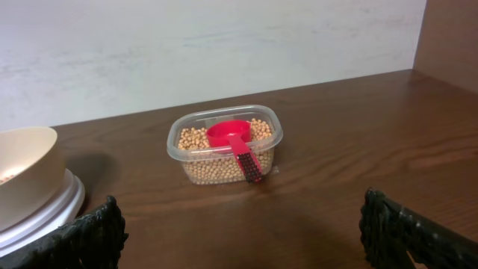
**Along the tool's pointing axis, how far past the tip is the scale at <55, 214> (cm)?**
15.9 cm or so.

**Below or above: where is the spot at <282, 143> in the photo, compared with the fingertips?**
The spot at <282, 143> appears above the fingertips in the photo.

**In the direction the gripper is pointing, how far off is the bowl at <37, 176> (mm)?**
Looks like 155 mm.

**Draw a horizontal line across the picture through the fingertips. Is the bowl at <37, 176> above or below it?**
The bowl at <37, 176> appears above the fingertips in the picture.

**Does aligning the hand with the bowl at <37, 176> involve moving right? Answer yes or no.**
no

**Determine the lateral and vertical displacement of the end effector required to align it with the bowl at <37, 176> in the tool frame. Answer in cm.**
To center the bowl at <37, 176> on the tool axis, the gripper moves 22.8 cm to the left and 8.7 cm down.

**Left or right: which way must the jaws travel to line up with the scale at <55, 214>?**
The answer is left.

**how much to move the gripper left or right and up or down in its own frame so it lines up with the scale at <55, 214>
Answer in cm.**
Move the gripper 22.9 cm to the left and 14.7 cm down.

